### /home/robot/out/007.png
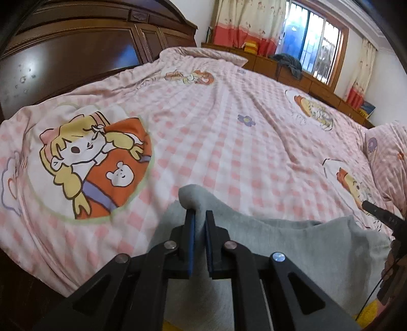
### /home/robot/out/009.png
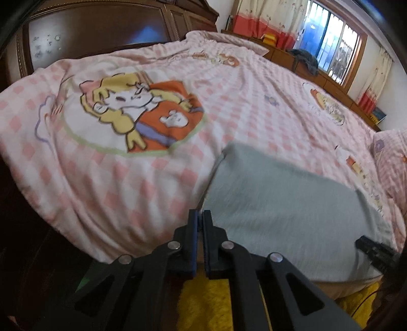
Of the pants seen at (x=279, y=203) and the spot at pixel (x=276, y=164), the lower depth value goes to the pants seen at (x=279, y=203).
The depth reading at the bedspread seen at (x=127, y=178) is 15.4 cm.
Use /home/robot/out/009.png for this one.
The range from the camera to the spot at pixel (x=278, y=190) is 16.5 cm.
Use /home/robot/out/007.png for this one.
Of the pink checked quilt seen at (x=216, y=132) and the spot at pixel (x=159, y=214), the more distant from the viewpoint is the pink checked quilt seen at (x=216, y=132).
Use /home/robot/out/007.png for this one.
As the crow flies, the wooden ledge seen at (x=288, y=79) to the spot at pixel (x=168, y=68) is 193.1 cm.
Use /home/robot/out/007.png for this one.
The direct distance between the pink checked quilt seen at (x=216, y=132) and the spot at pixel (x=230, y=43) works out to 231.0 cm.
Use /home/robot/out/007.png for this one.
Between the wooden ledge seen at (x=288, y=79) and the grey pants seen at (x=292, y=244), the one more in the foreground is the grey pants.
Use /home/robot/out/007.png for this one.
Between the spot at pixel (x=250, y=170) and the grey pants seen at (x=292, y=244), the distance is 14.5 cm.
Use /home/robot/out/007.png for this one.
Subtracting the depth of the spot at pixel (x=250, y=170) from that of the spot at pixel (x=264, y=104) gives 27.4 cm.
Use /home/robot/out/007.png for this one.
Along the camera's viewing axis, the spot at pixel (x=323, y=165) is 33.8 cm out.
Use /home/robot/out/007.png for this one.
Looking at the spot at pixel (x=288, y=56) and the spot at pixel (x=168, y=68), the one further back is the spot at pixel (x=288, y=56).
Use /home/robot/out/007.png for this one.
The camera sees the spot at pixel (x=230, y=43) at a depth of 166.4 cm.
